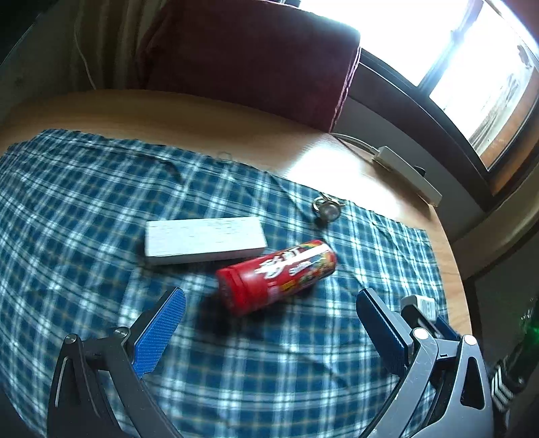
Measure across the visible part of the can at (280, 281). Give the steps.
Real size ≈ 3.2 cm
Opposite edges: (271, 253), (285, 297)
Size in the image = √((285 − 271)² + (297 − 253)²) = 46 px
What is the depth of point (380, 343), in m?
0.07
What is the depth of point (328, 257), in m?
0.16
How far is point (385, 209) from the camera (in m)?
0.28
